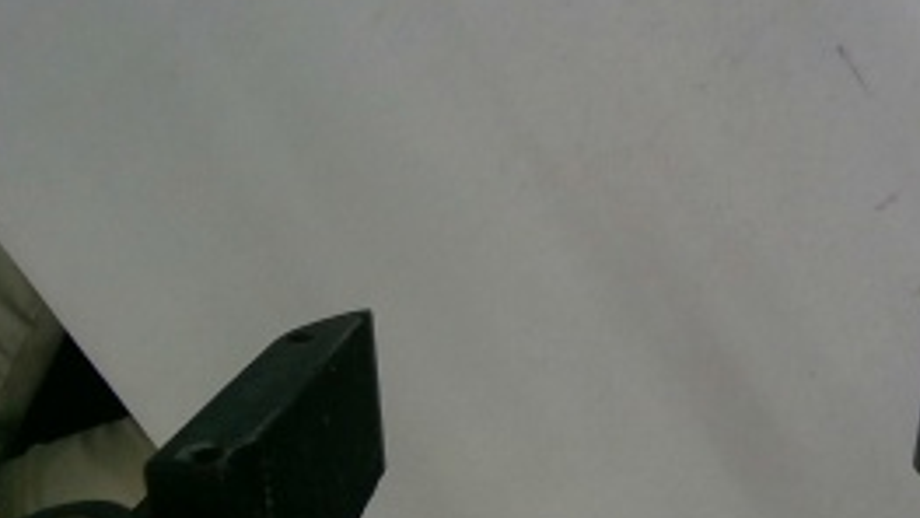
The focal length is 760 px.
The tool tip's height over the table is 10.8 cm.
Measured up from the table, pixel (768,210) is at 0.0 cm.
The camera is 21.9 cm above the table.
